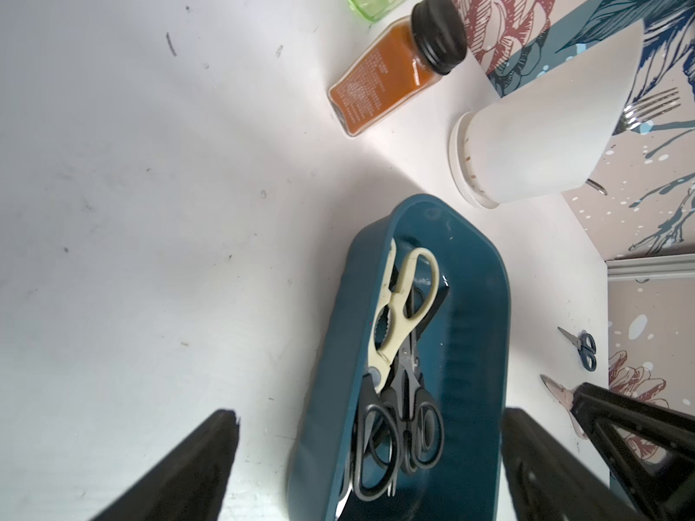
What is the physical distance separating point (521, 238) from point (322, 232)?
14.33 inches

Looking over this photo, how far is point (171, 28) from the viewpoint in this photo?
0.620 ft

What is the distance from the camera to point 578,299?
1.870 feet

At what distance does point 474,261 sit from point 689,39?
46.0 centimetres

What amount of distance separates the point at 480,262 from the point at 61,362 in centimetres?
29.3

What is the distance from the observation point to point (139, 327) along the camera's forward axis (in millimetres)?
166

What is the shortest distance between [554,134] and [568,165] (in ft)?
0.10

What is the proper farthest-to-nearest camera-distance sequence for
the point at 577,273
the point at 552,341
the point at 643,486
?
the point at 577,273
the point at 552,341
the point at 643,486

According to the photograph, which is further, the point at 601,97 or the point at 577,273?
the point at 577,273

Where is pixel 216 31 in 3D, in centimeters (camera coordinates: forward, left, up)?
(20.4, 8.8, 14.6)

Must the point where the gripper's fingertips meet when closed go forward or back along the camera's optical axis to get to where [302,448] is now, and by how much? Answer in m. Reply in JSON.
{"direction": "forward", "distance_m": 0.097}

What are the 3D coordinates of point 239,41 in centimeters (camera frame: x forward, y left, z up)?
(21.3, 7.6, 14.7)

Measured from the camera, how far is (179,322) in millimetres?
176

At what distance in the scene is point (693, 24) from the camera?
34.6cm

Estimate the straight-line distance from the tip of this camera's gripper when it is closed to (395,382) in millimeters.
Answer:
150

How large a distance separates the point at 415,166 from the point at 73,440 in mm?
313

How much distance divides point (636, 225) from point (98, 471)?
98.8cm

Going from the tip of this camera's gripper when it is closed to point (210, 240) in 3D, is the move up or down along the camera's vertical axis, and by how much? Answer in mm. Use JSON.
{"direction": "up", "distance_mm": 60}

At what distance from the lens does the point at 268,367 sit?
201mm

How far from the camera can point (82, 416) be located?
0.494ft

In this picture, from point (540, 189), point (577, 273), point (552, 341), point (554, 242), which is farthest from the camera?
point (577, 273)

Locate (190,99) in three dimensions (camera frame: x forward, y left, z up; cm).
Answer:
(19.1, 9.8, 9.5)

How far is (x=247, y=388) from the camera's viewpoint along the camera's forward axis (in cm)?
19.3

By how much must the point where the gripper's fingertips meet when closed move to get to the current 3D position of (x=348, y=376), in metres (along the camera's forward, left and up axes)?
(0.071, 0.007, -0.012)

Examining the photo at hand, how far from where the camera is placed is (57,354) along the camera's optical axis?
0.486ft

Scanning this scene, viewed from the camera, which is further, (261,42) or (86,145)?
(261,42)

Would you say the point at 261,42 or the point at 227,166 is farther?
the point at 261,42
